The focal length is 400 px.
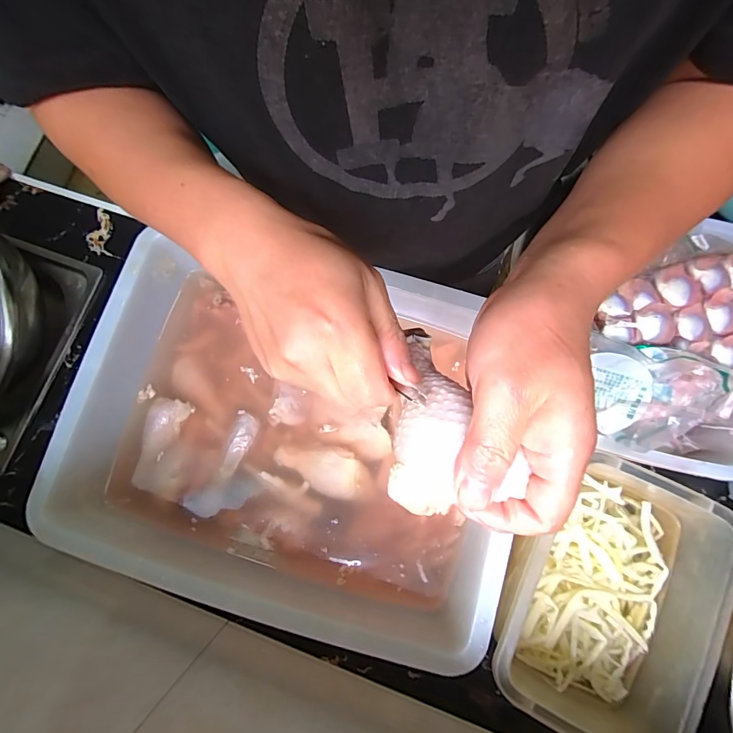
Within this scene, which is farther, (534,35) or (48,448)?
(48,448)

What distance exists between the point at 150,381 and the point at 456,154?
0.461 metres

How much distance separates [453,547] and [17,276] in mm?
730

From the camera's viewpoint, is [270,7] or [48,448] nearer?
[270,7]

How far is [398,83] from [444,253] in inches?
7.33

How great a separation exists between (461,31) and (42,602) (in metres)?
0.595

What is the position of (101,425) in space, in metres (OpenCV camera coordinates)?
(-0.315, 0.070, 0.480)

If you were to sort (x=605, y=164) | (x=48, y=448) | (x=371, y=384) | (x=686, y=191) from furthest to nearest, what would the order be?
(x=48, y=448)
(x=605, y=164)
(x=686, y=191)
(x=371, y=384)

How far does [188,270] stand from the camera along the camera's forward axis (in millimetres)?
546

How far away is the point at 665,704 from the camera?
37.3 cm

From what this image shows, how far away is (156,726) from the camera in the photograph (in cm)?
29.8

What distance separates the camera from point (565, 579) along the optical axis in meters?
0.455

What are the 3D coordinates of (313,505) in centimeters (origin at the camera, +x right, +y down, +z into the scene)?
(-6.6, 17.5, 50.8)

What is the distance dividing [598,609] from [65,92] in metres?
0.650

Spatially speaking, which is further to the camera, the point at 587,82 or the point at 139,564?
the point at 139,564

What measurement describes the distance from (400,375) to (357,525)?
356 mm

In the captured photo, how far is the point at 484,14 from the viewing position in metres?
0.190

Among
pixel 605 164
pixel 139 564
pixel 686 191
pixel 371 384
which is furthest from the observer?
pixel 139 564

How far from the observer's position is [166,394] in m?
0.541

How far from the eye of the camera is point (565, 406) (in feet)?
0.563

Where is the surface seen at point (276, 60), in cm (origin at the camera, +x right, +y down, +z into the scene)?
(-4.6, -15.7, 20.7)

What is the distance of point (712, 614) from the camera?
1.240 ft

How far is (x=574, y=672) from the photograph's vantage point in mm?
426
